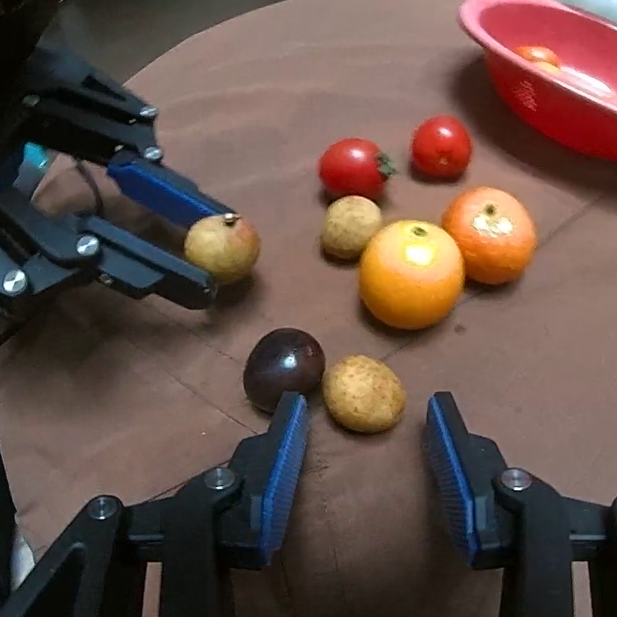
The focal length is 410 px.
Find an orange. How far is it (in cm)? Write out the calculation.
Location: (413, 279)
Edges: (411, 220), (411, 329)
Size in pixels = 329 − 220 = 109 px
Actual size ≈ 3.8 cm
Depth = focal length × actual size / size in pixels = 410 × 3.8 / 109 = 14.3 cm
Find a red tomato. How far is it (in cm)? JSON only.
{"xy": [442, 145], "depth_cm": 17.8}
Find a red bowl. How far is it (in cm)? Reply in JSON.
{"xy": [614, 73], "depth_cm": 23.6}
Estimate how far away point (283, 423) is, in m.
0.10
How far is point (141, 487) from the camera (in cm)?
12.7
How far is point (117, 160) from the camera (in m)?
0.13
